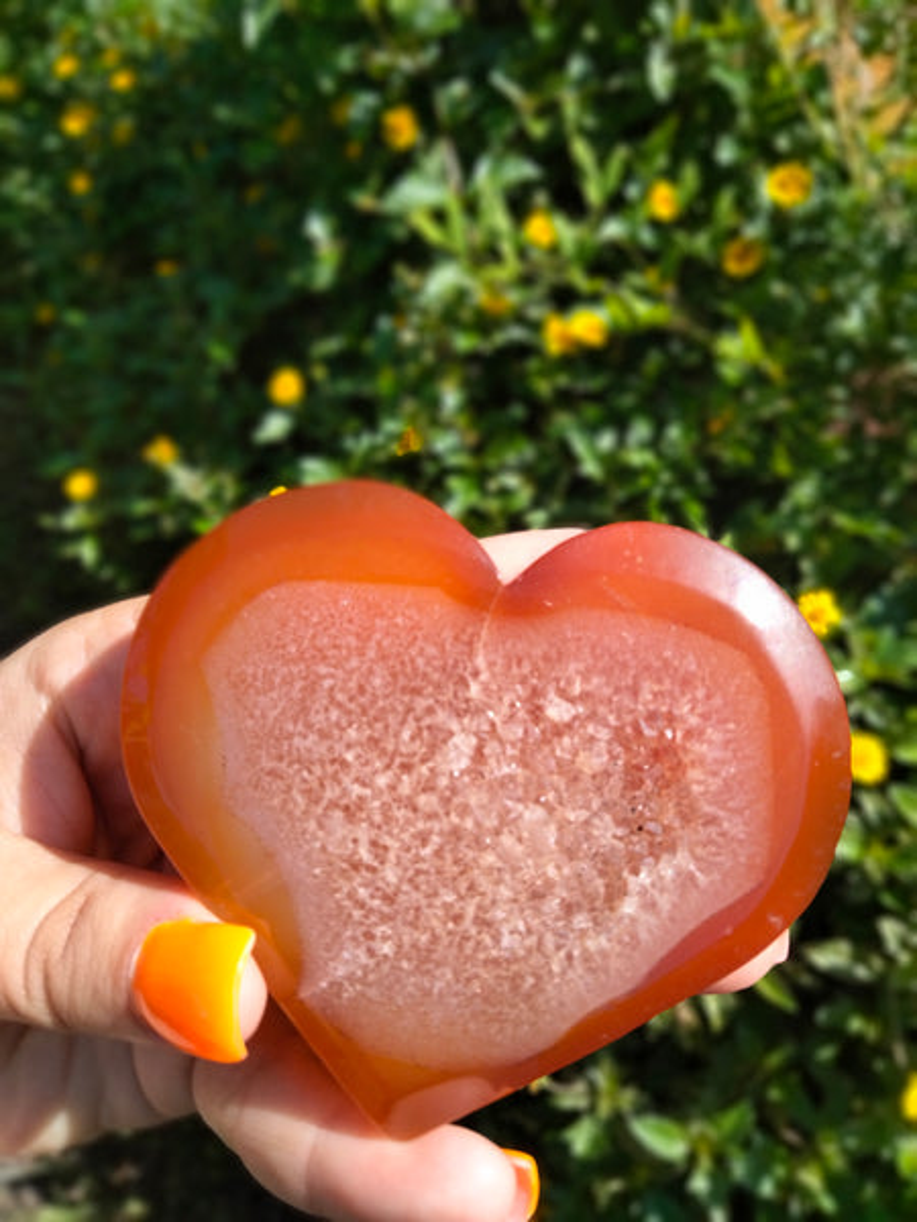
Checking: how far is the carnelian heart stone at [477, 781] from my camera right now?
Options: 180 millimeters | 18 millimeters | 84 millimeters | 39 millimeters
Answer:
180 millimeters
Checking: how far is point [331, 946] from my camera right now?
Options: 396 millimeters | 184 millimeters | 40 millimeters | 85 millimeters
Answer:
184 millimeters
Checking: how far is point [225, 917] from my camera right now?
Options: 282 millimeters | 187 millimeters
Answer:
187 millimeters
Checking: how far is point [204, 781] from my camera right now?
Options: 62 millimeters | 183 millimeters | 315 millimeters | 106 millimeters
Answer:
183 millimeters
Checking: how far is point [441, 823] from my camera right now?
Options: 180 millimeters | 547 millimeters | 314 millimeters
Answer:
180 millimeters
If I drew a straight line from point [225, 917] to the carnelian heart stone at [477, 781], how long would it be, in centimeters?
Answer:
3.2 centimeters
